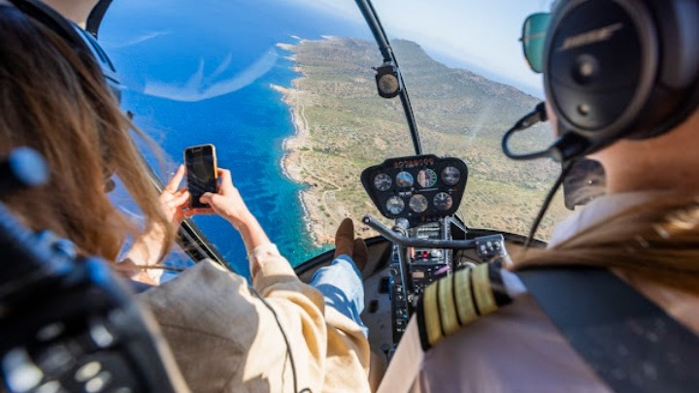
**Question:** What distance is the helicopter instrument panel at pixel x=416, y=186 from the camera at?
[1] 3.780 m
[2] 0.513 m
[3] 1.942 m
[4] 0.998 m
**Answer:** 3

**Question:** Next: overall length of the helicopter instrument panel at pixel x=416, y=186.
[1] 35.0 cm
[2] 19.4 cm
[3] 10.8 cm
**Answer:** 1

